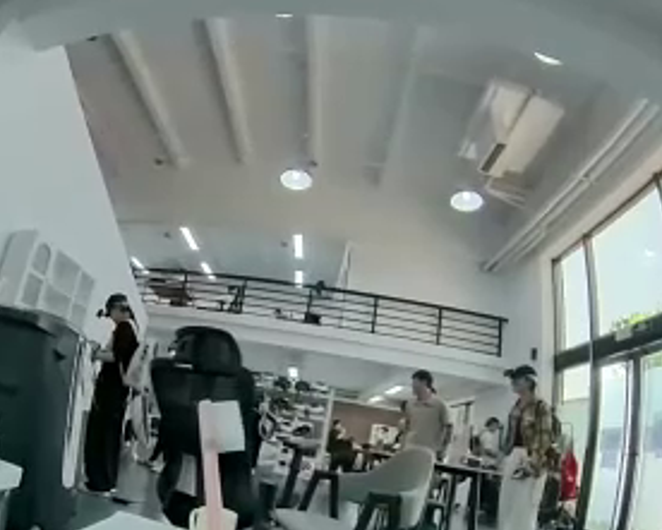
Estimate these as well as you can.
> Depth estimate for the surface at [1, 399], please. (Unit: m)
0.908 m
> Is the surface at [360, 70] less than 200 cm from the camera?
no
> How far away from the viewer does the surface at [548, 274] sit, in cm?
636.0 cm
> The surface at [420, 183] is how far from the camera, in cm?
738.5 cm
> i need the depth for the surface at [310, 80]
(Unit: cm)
581.7 cm
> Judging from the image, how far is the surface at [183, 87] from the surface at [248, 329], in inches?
173.6 in
